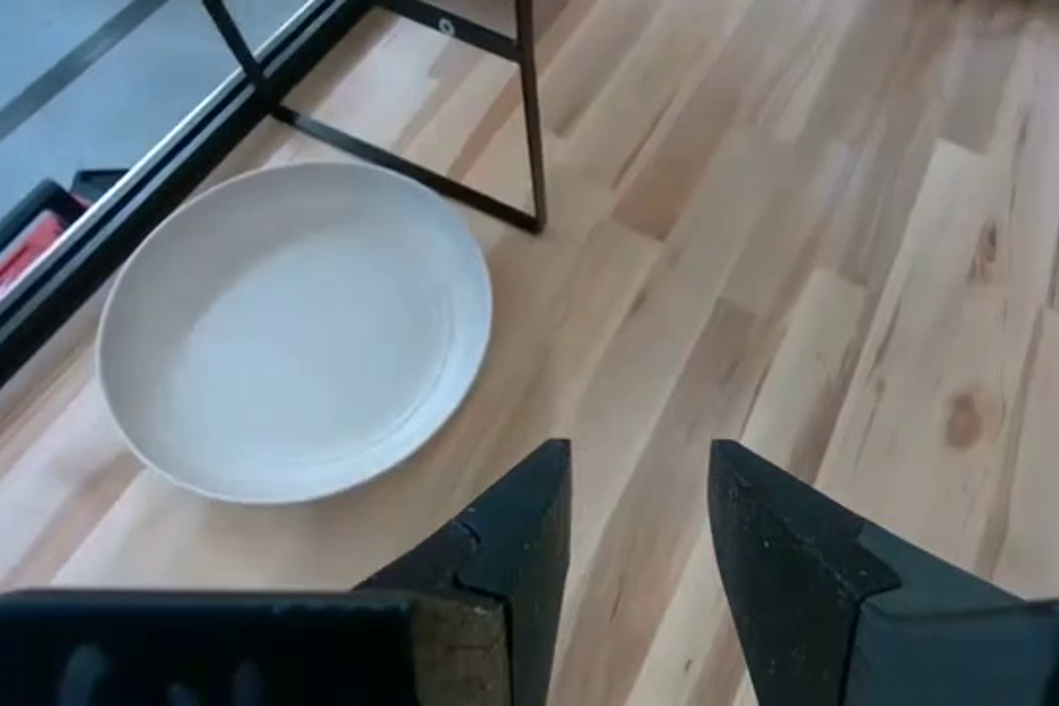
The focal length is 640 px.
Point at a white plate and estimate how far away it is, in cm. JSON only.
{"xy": [297, 326], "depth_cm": 35.8}
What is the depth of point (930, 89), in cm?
46.3
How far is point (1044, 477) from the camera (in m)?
0.344
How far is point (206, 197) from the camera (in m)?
0.355
